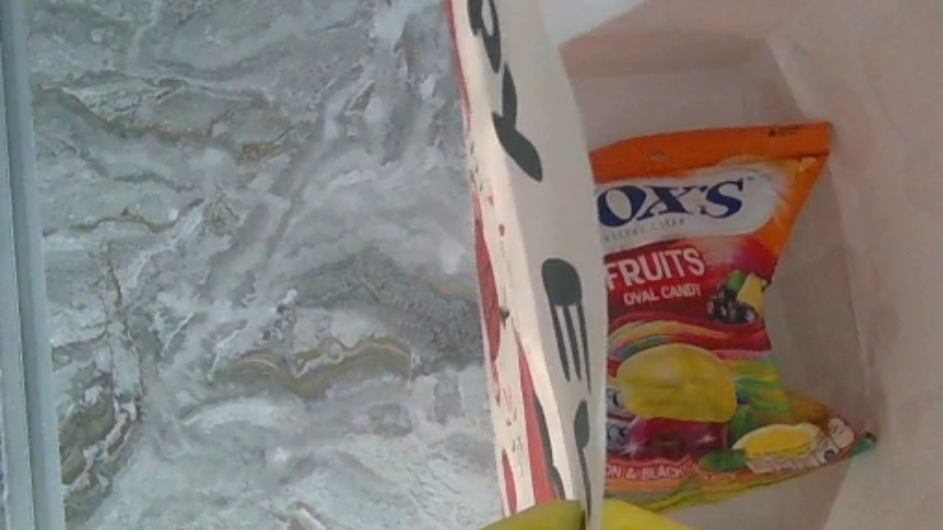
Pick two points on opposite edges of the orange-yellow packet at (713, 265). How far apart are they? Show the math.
Physical size ≈ 14.4 cm
Endpoints: (696, 129), (741, 488)
Size in pixels = √((741 - 696)² + (488 - 129)²) = 362 px
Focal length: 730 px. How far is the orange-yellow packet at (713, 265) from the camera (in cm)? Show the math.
Distance from the camera = focal length · physical size / size in pixels = 730 · 14.4 / 362 = 29.0 cm
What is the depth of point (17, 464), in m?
0.318
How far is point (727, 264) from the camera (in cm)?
28.0
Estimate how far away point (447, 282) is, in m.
0.319
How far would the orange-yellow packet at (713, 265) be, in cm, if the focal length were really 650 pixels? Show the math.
Distance from the camera = focal length · physical size / size in pixels = 650 · 14.4 / 362 = 25.9 cm
